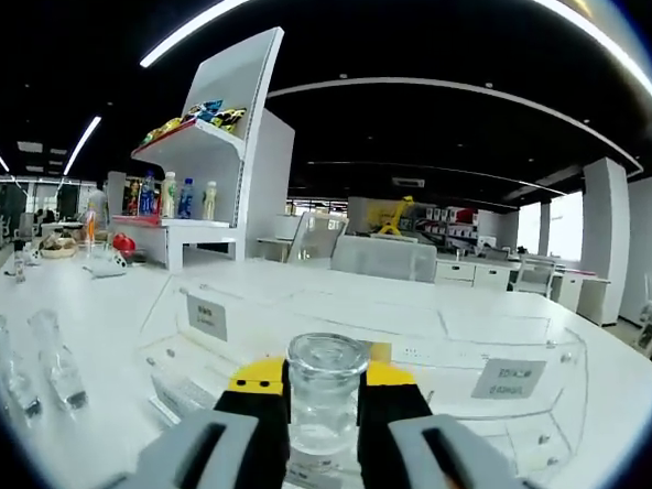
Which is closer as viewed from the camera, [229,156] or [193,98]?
[229,156]

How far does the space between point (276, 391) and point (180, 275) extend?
687 mm

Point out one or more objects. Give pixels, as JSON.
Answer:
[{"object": "transparent acrylic rack", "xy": [448, 347]}, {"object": "clear glass reagent bottle", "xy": [324, 391]}]

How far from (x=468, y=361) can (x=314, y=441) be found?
97 millimetres

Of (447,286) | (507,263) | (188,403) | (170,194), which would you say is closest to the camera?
(188,403)

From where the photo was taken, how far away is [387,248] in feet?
3.229

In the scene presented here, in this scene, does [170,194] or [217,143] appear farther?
[217,143]

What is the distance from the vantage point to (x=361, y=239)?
102.6 centimetres

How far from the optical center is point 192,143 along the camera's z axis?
81.2cm

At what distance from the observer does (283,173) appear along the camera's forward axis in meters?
3.488

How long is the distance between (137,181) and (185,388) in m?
1.274

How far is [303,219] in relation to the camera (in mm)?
1298

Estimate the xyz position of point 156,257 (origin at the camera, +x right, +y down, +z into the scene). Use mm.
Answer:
(-613, 43, 681)

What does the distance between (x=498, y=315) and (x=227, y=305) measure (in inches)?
24.94

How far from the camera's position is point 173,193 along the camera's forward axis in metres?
0.723

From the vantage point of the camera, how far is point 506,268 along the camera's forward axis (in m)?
1.769

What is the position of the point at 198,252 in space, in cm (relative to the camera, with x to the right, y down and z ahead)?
(-64.7, 4.0, 106.0)

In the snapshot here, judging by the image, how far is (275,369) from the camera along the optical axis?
89 millimetres
